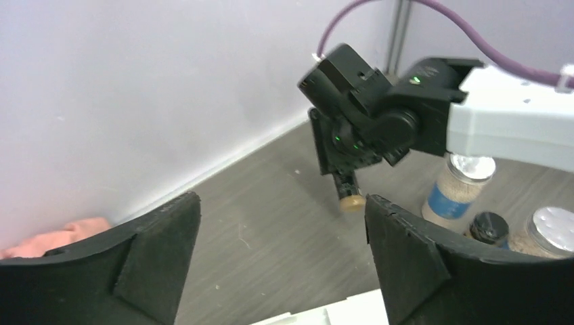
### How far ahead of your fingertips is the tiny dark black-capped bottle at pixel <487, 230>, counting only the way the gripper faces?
0.094 m

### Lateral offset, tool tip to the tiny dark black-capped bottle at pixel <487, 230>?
right by 0.263 m

